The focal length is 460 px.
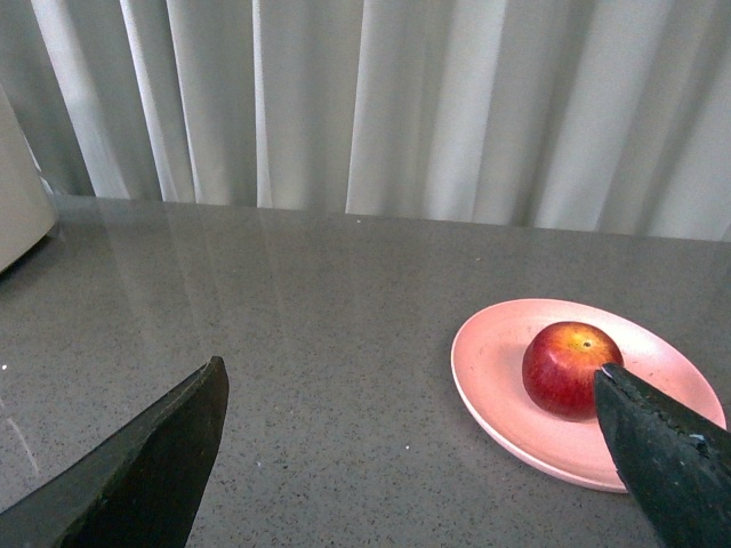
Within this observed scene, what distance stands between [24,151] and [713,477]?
770mm

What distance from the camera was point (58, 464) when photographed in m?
0.353

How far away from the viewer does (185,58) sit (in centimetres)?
63.1

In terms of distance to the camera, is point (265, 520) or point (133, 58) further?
point (133, 58)

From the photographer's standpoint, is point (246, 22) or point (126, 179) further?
point (126, 179)

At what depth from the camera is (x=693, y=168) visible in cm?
65.4

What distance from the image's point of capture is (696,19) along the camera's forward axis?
1.831ft

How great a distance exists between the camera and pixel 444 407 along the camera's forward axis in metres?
0.401

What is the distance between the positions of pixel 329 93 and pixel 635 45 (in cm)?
40.7

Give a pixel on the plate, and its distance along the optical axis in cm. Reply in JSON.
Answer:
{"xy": [491, 378], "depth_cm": 42.7}

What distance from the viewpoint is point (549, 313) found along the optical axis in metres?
0.494

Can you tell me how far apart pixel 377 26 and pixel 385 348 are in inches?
16.28

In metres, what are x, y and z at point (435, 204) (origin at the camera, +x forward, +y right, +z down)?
(0.741, 0.116, -0.123)

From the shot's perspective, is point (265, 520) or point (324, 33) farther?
point (324, 33)

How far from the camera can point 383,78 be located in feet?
2.050

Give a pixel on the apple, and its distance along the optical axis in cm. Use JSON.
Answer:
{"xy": [570, 365], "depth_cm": 35.5}

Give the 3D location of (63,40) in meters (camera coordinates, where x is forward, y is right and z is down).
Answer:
(0.650, -0.433, -0.346)

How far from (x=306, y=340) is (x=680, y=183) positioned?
60.3cm

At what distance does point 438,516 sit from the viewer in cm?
31.7
